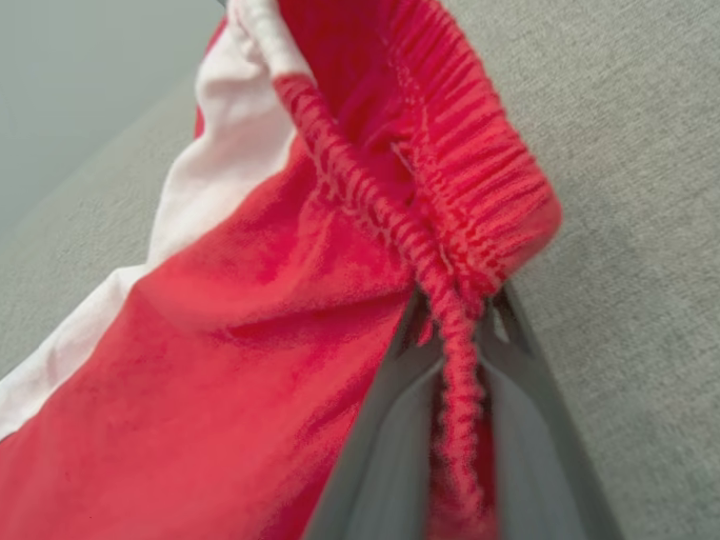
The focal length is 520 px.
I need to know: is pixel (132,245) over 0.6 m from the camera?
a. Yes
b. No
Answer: b.
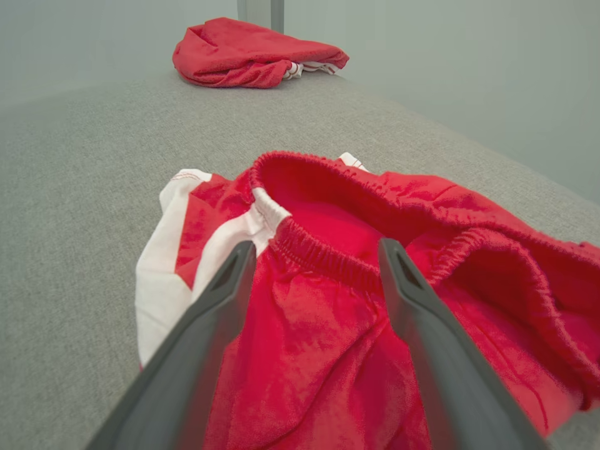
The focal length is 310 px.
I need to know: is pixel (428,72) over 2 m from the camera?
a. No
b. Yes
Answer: a.
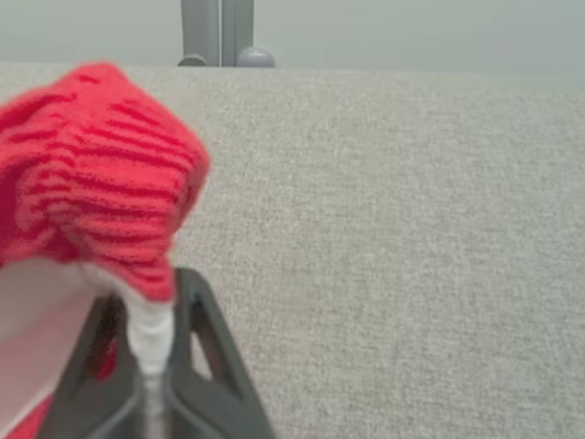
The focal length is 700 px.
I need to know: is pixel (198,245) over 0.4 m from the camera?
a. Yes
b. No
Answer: b.
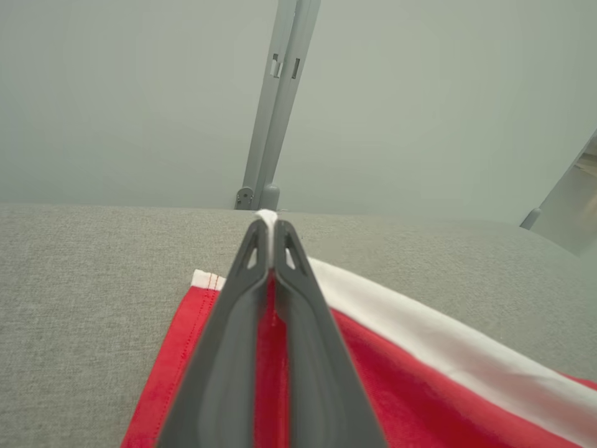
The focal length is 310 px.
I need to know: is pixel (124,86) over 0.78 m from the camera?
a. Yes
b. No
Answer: b.
